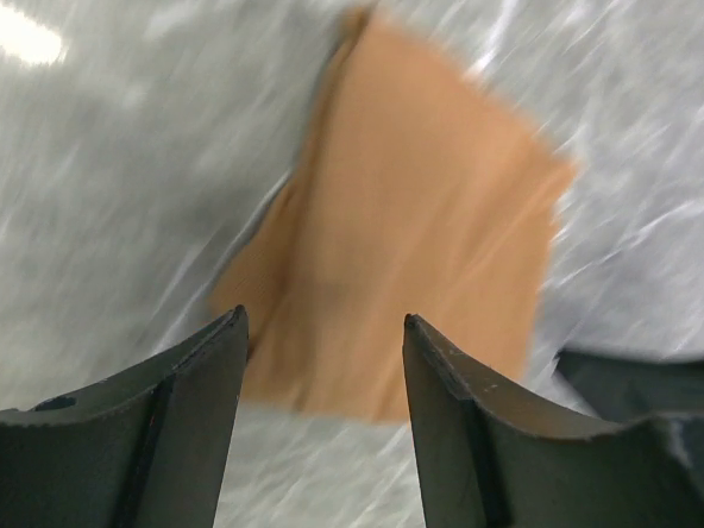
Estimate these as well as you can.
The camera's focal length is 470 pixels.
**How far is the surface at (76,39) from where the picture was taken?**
15.8 centimeters

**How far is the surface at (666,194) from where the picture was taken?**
42.5 centimeters

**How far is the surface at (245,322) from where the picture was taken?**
14.9 centimeters

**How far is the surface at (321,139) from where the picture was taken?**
20.3 centimeters

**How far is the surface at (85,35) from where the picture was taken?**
15.8 centimeters

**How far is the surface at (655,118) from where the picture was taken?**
37.7 centimeters

